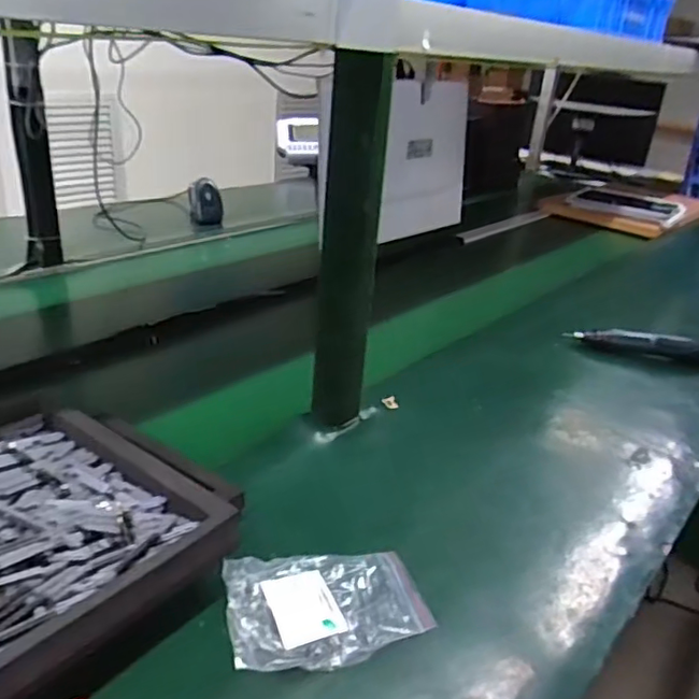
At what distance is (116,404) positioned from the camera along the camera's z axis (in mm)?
975

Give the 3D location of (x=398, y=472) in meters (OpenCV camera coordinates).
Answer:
(0.053, 0.134, 0.690)

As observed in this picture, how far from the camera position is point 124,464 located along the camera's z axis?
56.6 cm

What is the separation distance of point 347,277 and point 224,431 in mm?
231

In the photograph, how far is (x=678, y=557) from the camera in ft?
4.849

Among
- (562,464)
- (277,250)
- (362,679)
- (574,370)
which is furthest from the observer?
(277,250)

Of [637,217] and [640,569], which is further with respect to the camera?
[637,217]

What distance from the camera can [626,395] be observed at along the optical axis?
93.1 cm

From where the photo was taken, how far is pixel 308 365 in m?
0.758

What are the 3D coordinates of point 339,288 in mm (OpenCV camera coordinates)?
(-11, -65, 675)

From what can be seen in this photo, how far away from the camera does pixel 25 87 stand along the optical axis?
38.11 inches

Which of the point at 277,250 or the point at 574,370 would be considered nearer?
the point at 574,370

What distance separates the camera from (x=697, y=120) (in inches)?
72.69

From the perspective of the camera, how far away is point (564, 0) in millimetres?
1009

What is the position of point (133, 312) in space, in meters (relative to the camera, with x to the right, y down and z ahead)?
(-0.455, -0.078, 1.334)

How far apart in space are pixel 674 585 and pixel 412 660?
1298 millimetres

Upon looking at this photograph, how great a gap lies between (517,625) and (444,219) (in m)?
0.832

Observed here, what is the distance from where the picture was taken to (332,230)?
64.4 centimetres

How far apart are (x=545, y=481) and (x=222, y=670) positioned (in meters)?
0.407

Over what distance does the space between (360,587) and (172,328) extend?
616mm

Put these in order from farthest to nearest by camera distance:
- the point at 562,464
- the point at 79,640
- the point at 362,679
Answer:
1. the point at 562,464
2. the point at 362,679
3. the point at 79,640

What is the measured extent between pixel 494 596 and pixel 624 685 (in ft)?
3.170

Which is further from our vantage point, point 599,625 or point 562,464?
point 562,464
